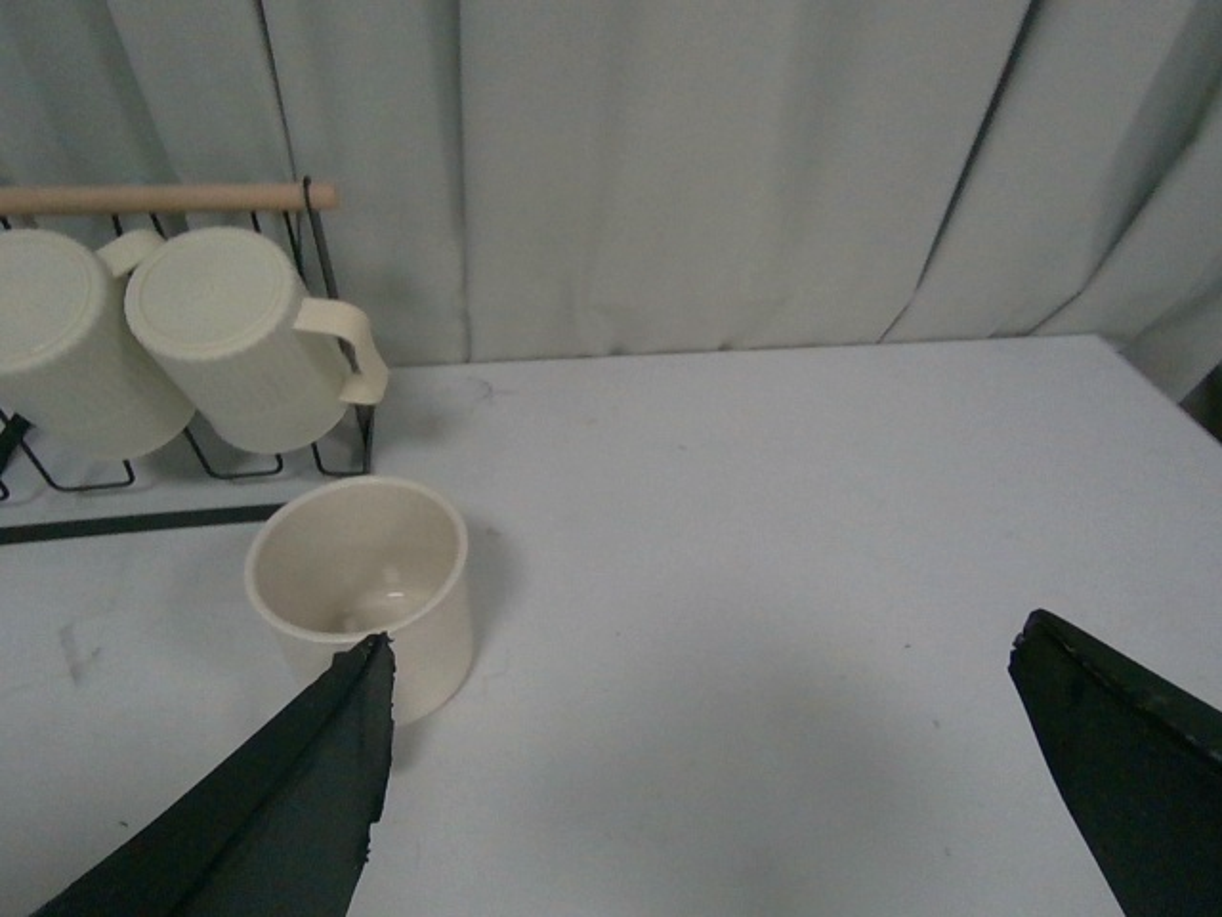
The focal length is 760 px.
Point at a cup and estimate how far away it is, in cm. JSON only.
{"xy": [365, 583], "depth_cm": 41.4}
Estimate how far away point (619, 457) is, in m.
0.520
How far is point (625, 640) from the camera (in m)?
0.412
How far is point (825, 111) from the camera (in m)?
0.464
